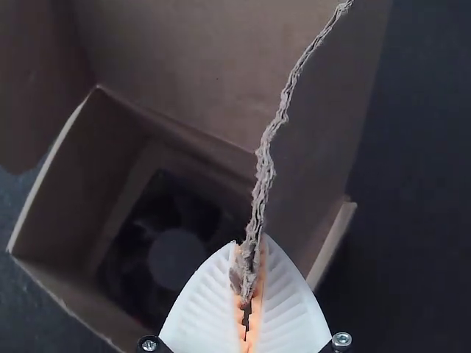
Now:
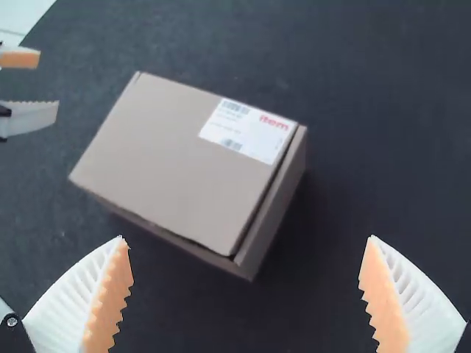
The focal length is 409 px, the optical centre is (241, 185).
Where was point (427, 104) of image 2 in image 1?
out of view
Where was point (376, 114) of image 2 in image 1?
[451, 135]
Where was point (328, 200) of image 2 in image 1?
[380, 270]
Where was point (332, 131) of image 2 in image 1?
[390, 161]
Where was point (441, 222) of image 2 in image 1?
out of view
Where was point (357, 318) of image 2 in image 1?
out of view
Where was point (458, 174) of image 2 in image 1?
out of view
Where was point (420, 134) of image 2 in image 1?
out of view
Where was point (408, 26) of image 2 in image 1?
out of view
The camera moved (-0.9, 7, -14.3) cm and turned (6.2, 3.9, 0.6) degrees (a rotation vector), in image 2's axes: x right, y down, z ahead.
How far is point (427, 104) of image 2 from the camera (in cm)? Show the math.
Same point in image 1: out of view, so can't triangulate
Depth ≈ 42.7 cm
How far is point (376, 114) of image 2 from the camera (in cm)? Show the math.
Same point in image 1: (451, 135)
Lens distortion: too large to triangulate
Depth ≈ 43.0 cm
